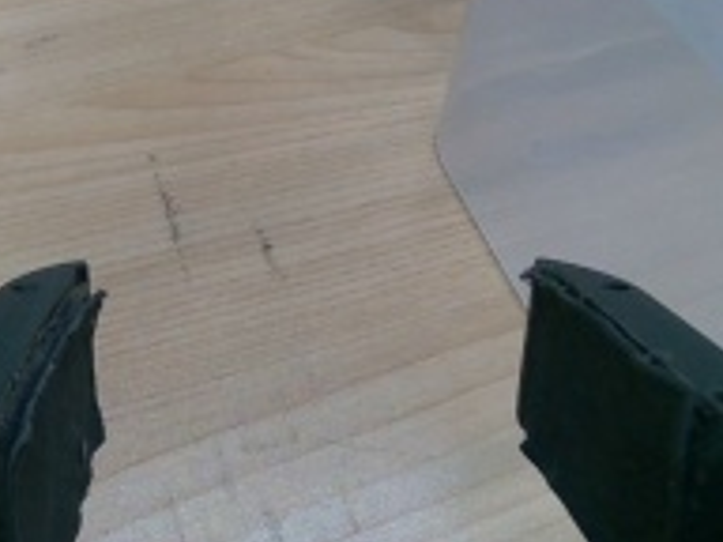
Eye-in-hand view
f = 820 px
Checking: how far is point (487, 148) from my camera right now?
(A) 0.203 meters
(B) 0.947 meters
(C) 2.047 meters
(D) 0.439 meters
A
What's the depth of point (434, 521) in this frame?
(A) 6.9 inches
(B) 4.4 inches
A
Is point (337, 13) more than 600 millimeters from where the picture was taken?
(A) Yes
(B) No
B
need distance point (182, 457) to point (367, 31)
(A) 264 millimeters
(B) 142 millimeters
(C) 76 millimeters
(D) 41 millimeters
B
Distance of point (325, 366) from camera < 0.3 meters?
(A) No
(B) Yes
B
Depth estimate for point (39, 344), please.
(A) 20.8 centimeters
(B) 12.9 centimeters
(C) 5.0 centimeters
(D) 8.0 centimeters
D
